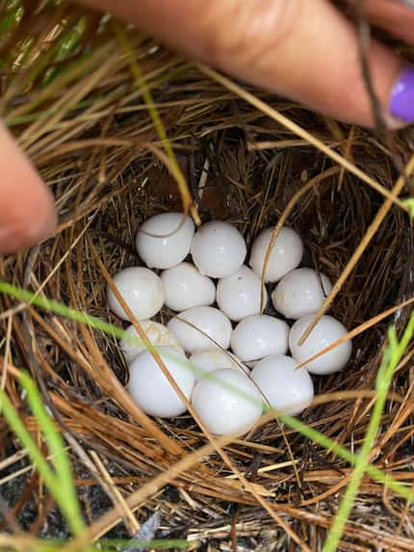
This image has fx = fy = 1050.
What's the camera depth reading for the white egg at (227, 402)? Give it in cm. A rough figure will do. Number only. 39
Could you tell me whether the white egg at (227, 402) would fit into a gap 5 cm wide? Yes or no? yes
